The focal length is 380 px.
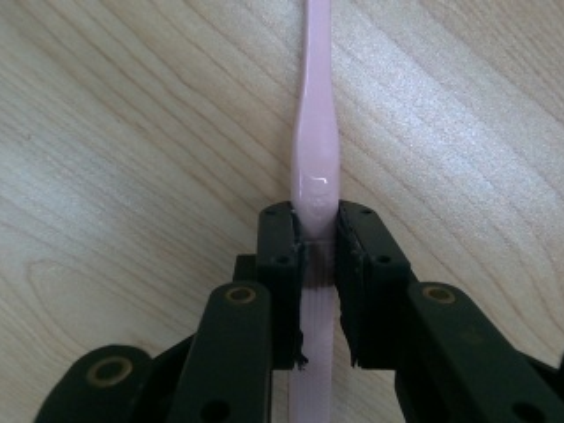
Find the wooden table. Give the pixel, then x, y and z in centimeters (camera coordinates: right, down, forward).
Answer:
(69,133), at (-6.3, -2.3, 11.2)

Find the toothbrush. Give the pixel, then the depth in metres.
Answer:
[311,133], 0.087 metres

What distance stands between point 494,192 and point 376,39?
0.056 meters

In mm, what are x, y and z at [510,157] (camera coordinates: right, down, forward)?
(65, -15, 109)

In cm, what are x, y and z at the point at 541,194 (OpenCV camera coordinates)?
(7.6, -0.5, 11.1)

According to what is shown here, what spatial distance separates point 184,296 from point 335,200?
62 mm

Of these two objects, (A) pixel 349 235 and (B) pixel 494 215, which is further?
(B) pixel 494 215

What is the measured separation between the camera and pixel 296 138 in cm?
8.8

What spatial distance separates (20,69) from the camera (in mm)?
109

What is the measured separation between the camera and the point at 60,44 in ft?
0.352

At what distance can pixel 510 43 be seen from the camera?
4.05 inches

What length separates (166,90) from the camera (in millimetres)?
109

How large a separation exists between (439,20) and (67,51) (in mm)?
103

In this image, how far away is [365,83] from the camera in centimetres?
10.6

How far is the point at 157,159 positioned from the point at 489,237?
0.101 m

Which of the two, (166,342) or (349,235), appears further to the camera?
(166,342)

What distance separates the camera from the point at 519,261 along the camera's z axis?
4.55 inches

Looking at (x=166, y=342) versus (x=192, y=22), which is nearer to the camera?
(x=192, y=22)

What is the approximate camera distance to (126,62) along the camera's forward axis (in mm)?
108
